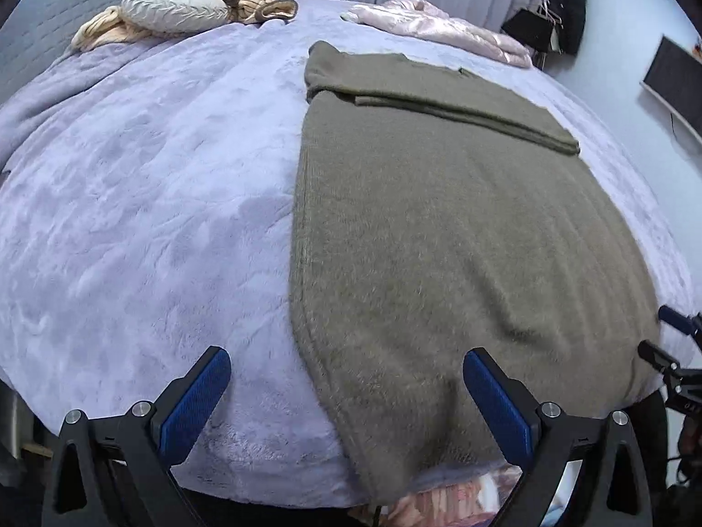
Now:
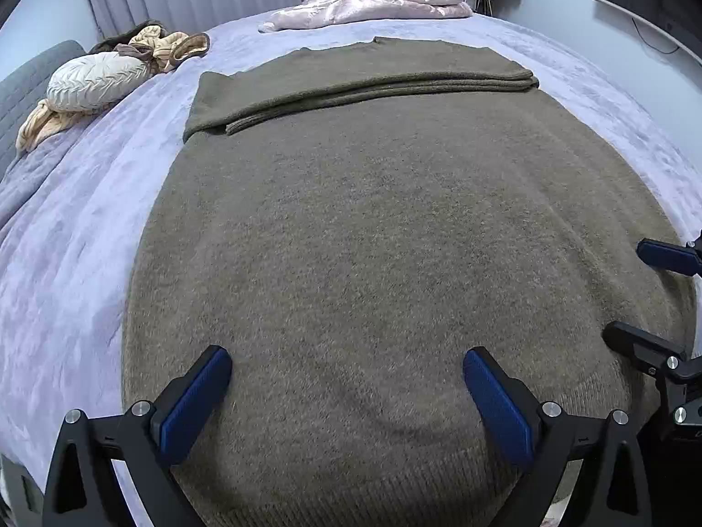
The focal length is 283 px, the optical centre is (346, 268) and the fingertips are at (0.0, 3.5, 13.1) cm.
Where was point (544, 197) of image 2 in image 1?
[577, 232]
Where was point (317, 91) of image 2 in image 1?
[437, 102]
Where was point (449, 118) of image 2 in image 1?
[523, 160]
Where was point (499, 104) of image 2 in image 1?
[552, 159]
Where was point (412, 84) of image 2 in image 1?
[496, 122]
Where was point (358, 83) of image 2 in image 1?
[462, 107]
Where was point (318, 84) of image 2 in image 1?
[436, 97]
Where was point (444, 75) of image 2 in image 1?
[519, 124]
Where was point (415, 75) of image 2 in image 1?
[499, 117]
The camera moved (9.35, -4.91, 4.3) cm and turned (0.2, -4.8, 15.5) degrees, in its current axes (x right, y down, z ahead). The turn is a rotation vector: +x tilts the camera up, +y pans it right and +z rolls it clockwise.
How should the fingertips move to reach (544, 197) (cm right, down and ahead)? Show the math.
In image 1: (577, 232)
Lens distortion: too large to triangulate
Estimated depth ~ 13.6 cm
Right of the camera ~ 11.9 cm
Down from the camera ~ -4.3 cm
From the fingertips = (right, down, depth) - fingertips = (11.9, -4.3, 13.6) - (0.0, 3.5, 13.1) = (11.9, -7.8, 0.5) cm
Is that point where the fingertips would close? no
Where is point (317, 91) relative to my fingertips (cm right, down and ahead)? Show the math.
In image 1: (437, 102)
Lens distortion: too large to triangulate
Estimated depth ~ 21.2 cm
Right of the camera ~ -2.6 cm
Down from the camera ~ -15.6 cm
From the fingertips = (right, down, depth) - fingertips = (-2.6, -15.6, 21.2) - (0.0, 3.5, 13.1) = (-2.6, -19.1, 8.1) cm
Is that point where the fingertips would close? no
